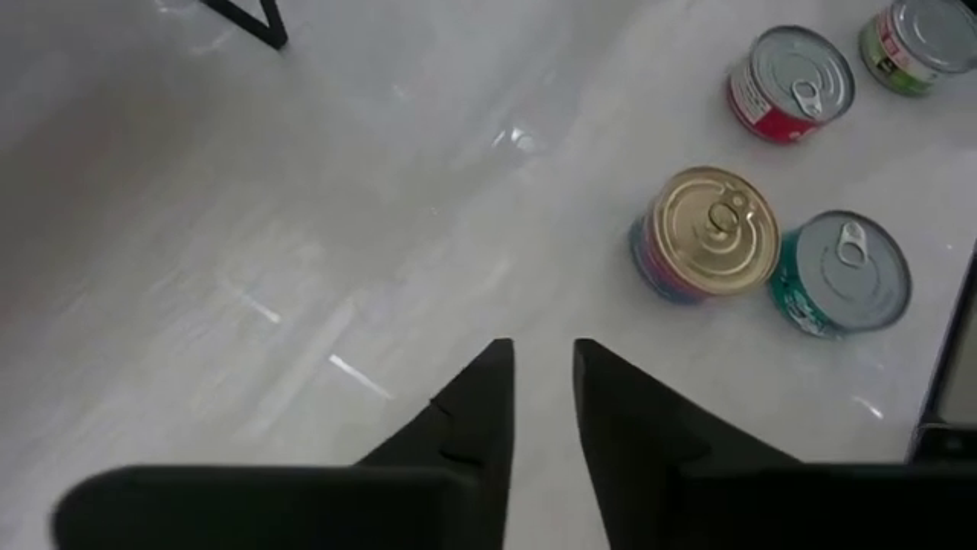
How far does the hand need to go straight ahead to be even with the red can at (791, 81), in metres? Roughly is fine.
0.31 m
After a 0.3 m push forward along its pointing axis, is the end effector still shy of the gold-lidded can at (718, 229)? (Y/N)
N
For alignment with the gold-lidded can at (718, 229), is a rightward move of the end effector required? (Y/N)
Y
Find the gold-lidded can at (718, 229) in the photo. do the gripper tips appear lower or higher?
lower
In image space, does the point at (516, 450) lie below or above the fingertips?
below
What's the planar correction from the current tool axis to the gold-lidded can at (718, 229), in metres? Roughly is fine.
right: 0.13 m; down: 0.02 m
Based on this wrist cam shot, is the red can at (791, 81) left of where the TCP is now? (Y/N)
N
